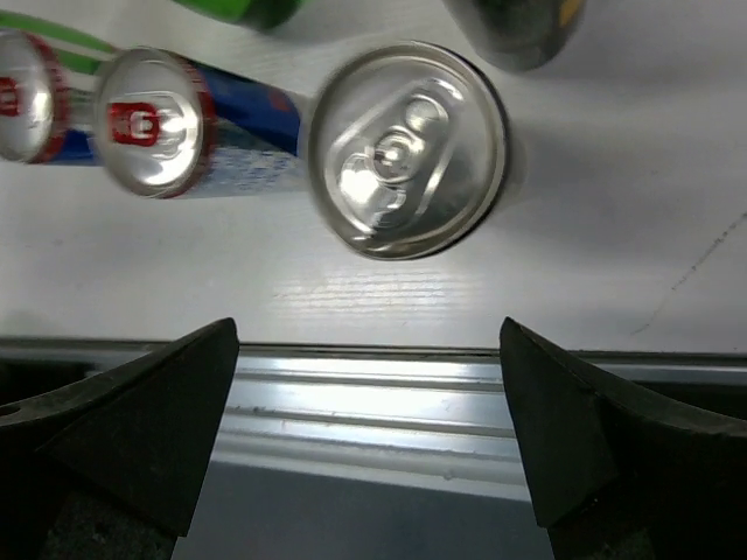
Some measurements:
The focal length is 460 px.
Q: Check whether the width of the silver-topped can at pixel (405, 151) is under 0.9 in. Reply YES or NO.
A: NO
Q: Give me the range from the camera to the black can at pixel (517, 35). Answer in inches. Tell me briefly.
A: About 7.1 in.
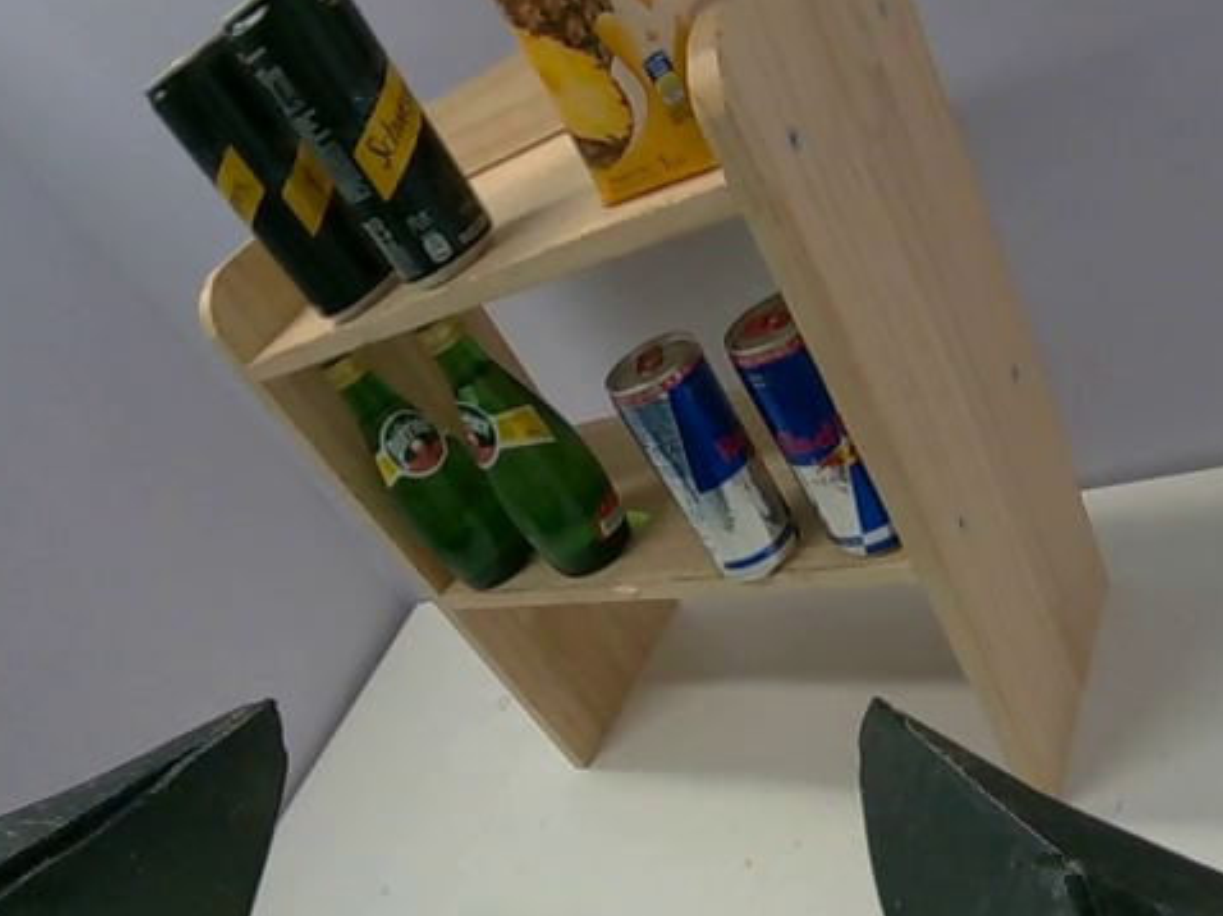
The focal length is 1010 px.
Q: Check whether the width of the blue can at pixel (776, 367) is under 1.6 in. Reply YES or NO.
A: YES
Q: Give me the range from the camera to the blue can at pixel (776, 367). Answer in inches. Tell me briefly.
A: About 18.0 in.
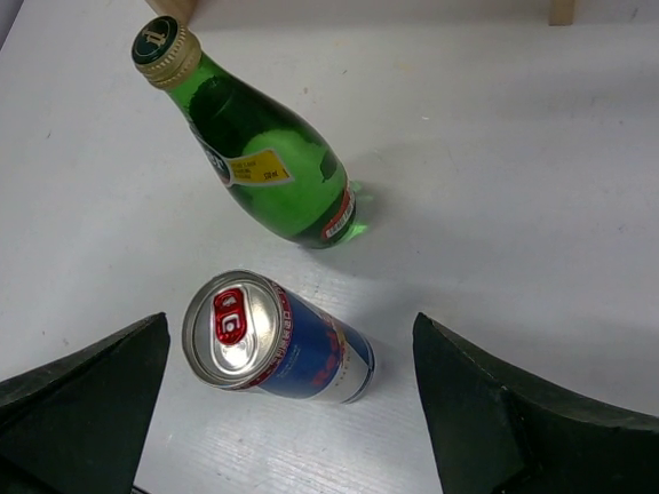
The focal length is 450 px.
Q: Give me the range from the camera to the silver-topped can. Answer in inches. Tell me briefly.
A: About 7.3 in.
